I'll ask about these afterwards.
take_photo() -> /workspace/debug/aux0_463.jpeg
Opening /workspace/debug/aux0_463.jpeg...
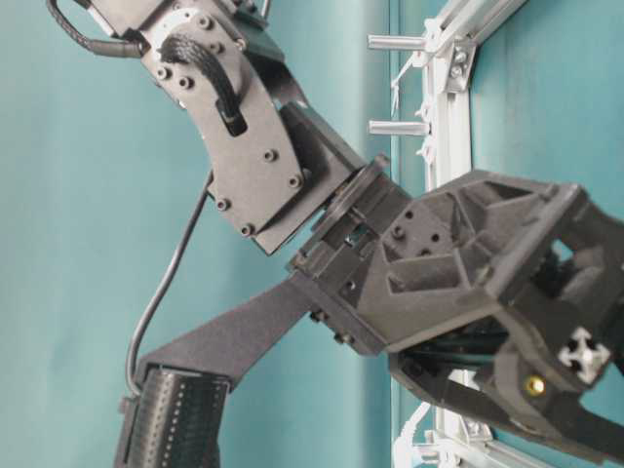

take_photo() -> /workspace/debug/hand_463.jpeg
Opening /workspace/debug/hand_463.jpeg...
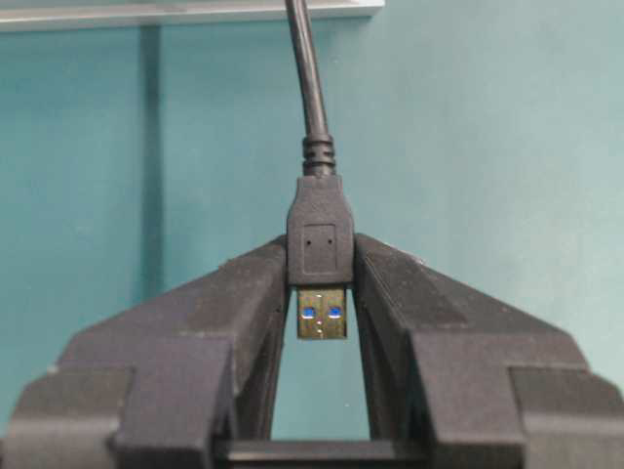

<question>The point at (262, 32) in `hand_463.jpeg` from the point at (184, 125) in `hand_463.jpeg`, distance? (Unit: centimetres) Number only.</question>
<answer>4.4</answer>
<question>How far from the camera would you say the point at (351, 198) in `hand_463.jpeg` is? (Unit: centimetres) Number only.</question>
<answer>22.5</answer>
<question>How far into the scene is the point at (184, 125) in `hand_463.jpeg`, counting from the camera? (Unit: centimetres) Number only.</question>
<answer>21.4</answer>
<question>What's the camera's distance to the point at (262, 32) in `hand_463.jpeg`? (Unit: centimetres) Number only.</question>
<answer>22.1</answer>
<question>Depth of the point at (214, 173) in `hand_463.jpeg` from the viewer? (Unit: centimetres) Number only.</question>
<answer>21.5</answer>
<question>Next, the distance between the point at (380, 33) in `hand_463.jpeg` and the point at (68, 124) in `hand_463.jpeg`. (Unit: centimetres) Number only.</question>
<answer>11.6</answer>
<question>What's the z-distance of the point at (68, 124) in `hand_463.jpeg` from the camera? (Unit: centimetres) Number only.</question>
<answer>20.5</answer>
